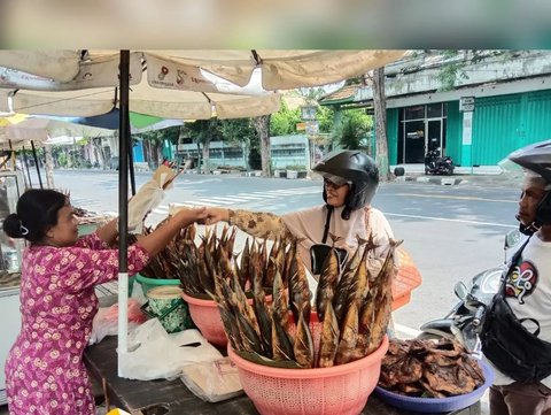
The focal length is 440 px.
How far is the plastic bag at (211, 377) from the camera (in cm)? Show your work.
Opposite edges: (186, 388), (238, 373)
Physical size ≈ 16.1 cm
Size in the image = √((238 - 186)² + (388 - 373)²) = 54 px
Depth = focal length × physical size / size in the image = 440 × 16.1 / 54 = 131.2 cm
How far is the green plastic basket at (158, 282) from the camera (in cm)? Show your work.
Opposite edges: (135, 280), (180, 285)
Physical size ≈ 19.5 cm
Size in the image = √((180 - 135)² + (285 - 280)²) = 45 px
Depth = focal length × physical size / size in the image = 440 × 19.5 / 45 = 190.7 cm
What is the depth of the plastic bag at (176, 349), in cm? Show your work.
Opposite edges: (118, 357), (222, 357)
Physical size ≈ 35.1 cm
Size in the image = 222 - 118 = 104 px
Depth = focal length × physical size / size in the image = 440 × 35.1 / 104 = 148.5 cm
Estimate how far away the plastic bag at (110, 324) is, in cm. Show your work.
Opposite edges: (89, 340), (148, 316)
Physical size ≈ 26.6 cm
Size in the image = √((148 - 89)² + (340 - 316)²) = 64 px
Depth = focal length × physical size / size in the image = 440 × 26.6 / 64 = 182.9 cm
